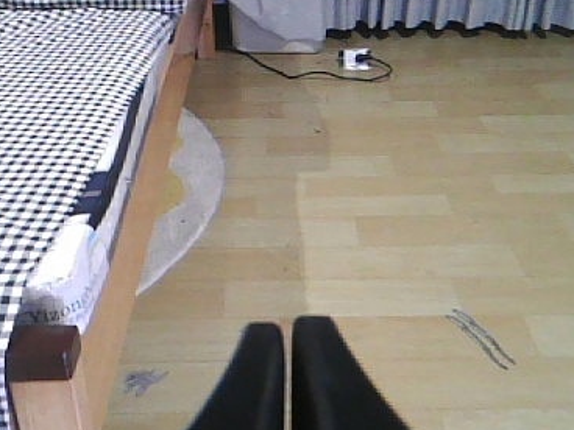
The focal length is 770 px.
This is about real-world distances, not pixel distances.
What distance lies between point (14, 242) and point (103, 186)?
17.7cm

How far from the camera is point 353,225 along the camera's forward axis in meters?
1.857

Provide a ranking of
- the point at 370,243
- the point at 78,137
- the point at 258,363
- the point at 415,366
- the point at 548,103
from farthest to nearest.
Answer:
the point at 548,103, the point at 370,243, the point at 415,366, the point at 78,137, the point at 258,363

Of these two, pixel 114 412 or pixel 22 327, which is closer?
pixel 22 327

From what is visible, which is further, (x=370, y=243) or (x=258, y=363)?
(x=370, y=243)

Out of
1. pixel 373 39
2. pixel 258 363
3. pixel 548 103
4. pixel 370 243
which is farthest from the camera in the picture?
pixel 373 39

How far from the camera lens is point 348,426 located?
95mm

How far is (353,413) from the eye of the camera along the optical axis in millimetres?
98

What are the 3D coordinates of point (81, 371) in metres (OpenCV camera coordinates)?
(-0.230, 0.176, 0.881)

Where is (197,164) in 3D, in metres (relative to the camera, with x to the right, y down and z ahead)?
(-0.242, -0.137, 2.084)

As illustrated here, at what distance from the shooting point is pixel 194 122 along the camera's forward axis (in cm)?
230.6

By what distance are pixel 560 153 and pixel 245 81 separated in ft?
3.431

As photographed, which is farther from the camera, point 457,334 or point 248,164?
point 248,164

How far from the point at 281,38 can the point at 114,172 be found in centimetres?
177.6

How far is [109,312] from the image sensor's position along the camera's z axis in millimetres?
1056

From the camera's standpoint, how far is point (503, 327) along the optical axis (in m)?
1.543

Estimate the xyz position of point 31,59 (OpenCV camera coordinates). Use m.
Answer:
(-0.474, -0.289, 1.431)

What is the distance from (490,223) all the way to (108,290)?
1.102m

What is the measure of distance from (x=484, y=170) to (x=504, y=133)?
25.2 centimetres

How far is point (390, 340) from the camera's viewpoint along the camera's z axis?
1510 mm

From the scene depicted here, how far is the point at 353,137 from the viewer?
225.9 cm

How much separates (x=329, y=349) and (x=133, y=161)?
1.165 meters

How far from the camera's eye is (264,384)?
11.1 cm
